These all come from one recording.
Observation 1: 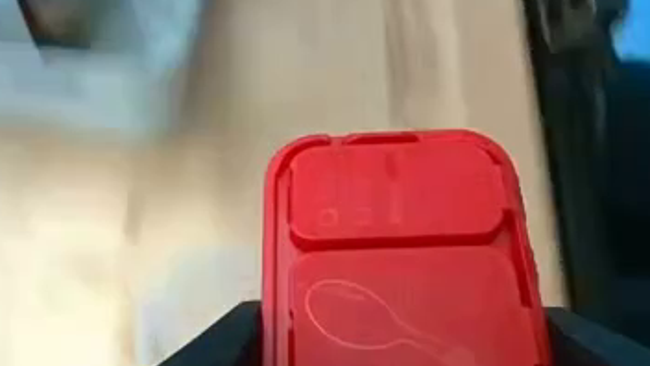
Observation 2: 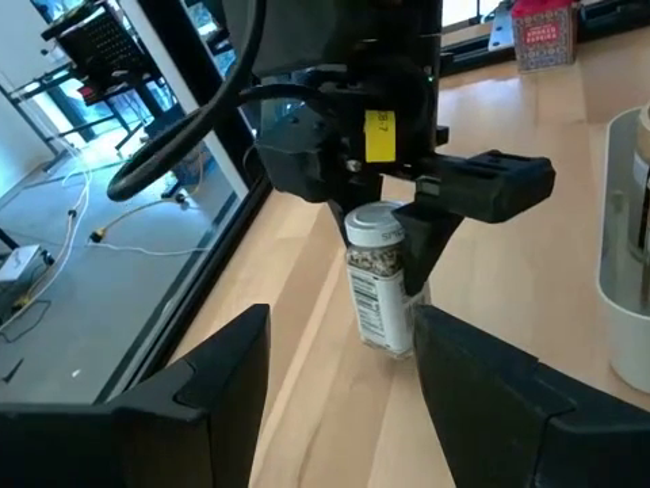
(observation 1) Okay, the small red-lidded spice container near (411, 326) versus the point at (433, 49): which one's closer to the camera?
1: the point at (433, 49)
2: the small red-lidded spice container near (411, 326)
2: the small red-lidded spice container near (411, 326)

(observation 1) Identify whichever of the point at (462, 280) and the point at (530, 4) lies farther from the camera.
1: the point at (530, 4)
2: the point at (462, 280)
1: the point at (530, 4)

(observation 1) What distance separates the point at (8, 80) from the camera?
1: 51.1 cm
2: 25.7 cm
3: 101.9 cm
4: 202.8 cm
2: 25.7 cm

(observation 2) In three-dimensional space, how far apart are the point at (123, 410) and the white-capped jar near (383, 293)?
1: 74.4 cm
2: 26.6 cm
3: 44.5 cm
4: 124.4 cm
2: 26.6 cm

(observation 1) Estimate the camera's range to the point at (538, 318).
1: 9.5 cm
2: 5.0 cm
1: 9.5 cm

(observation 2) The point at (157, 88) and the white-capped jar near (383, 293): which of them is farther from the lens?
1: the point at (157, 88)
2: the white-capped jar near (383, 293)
1: the point at (157, 88)

